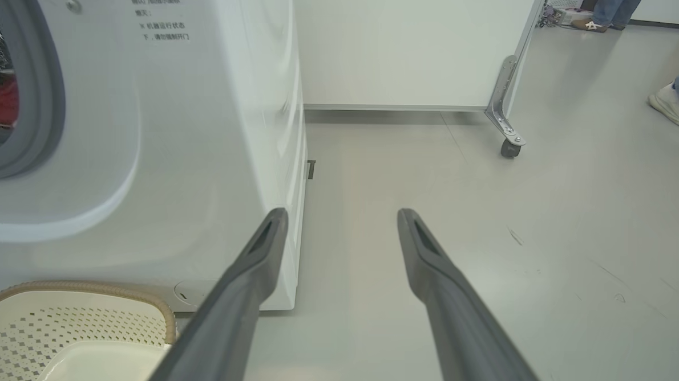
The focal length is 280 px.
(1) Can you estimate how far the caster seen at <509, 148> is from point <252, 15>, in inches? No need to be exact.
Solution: about 30 inches
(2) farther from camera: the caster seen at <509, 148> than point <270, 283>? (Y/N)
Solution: Y
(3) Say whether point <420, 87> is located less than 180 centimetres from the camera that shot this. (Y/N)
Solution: Y
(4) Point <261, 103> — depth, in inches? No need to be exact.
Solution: about 10 inches
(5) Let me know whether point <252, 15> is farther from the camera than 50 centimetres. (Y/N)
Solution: N
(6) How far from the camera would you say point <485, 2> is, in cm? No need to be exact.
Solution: about 66 centimetres
